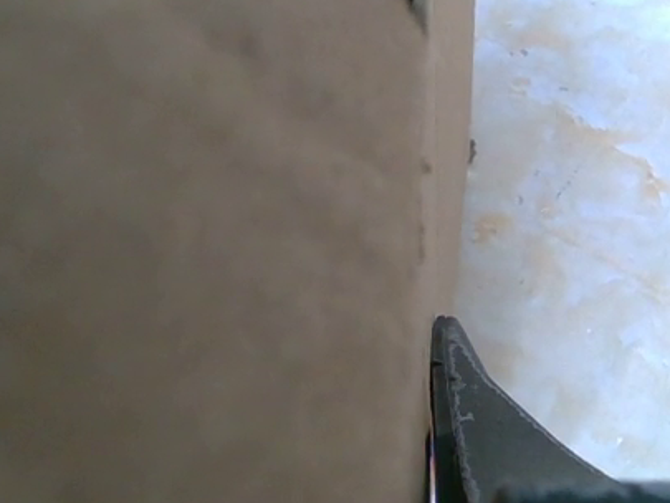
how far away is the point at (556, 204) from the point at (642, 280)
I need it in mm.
approximately 41 mm
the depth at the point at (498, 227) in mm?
approximately 256 mm
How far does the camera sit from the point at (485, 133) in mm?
approximately 268 mm
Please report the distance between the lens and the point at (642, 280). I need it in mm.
approximately 237 mm
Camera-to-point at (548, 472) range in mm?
approximately 73 mm
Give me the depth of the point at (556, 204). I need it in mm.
approximately 252 mm
